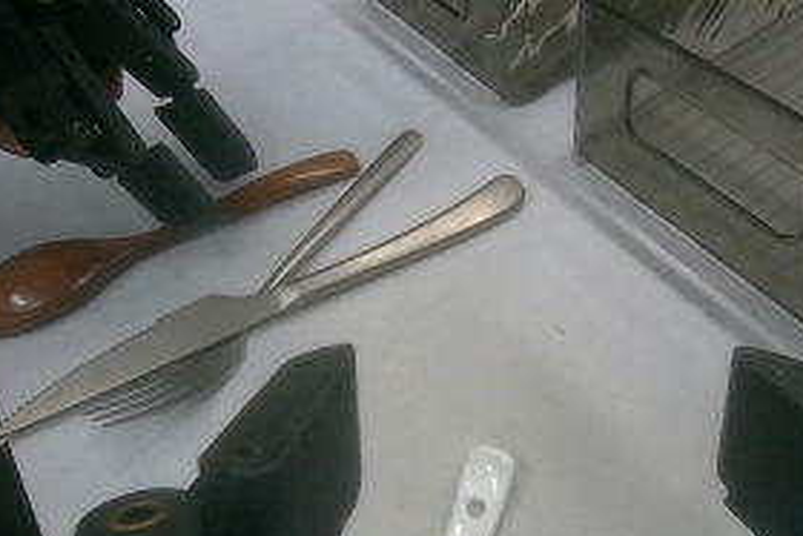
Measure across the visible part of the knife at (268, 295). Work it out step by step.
Physical size ≈ 21.4 cm
Edges: (36, 396), (521, 187)
Size in the image = √((521 - 36)² + (396 - 187)²) = 528 px
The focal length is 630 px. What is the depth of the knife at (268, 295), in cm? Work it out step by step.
Depth = focal length · physical size / size in the image = 630 · 21.4 / 528 = 25.5 cm
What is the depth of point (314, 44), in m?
0.356
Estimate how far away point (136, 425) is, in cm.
23.4
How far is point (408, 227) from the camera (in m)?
0.277
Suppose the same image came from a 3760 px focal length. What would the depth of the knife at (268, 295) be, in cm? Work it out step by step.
Depth = focal length · physical size / size in the image = 3760 · 21.4 / 528 = 152.4 cm
